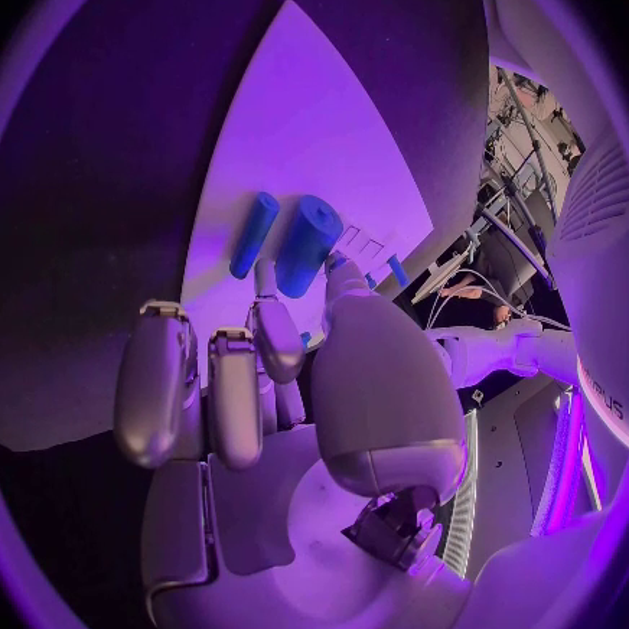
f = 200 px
### For this photo, is the spot at [269, 162] or the spot at [199, 283] closer to the camera?
the spot at [269, 162]

### The white task board at [299, 130] is how far from the camera?
85 millimeters

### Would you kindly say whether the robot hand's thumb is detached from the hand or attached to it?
Attached to the hand

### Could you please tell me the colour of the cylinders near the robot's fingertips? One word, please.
Blue

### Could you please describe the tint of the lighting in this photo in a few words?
Strong purple tint

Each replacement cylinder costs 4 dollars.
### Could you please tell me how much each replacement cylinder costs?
4 dollars

